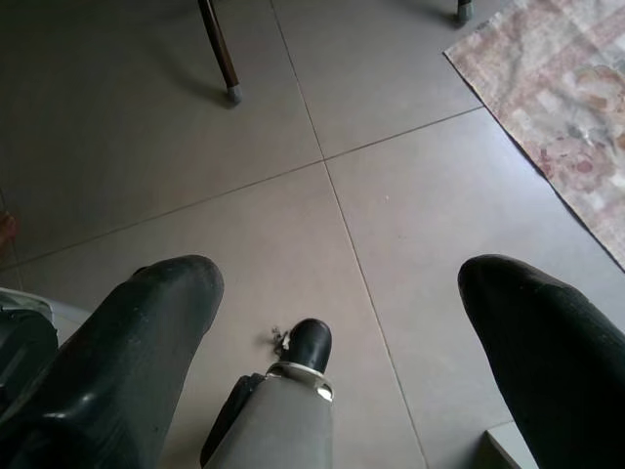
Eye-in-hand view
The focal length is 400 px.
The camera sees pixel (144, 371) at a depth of 0.062m.
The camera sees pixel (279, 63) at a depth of 0.723m.
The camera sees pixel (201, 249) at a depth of 0.697m.
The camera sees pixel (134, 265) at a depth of 0.717m.
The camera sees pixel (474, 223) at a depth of 0.662m.
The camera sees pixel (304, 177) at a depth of 0.696m.
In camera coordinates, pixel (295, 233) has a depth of 0.686m.
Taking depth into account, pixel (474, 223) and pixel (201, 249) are 0.473m apart.
